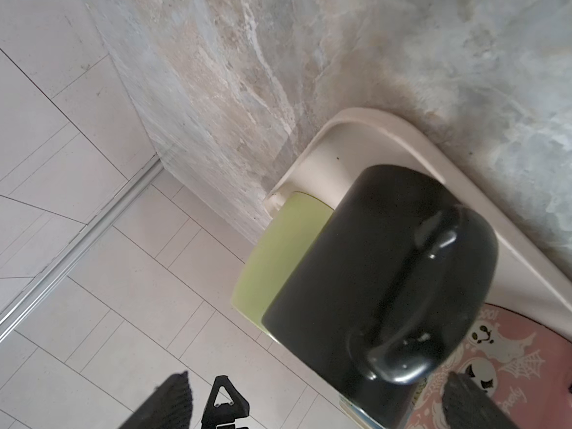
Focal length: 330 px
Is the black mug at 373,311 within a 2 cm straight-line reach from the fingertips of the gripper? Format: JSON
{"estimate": false}
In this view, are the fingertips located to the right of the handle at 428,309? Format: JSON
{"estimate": false}
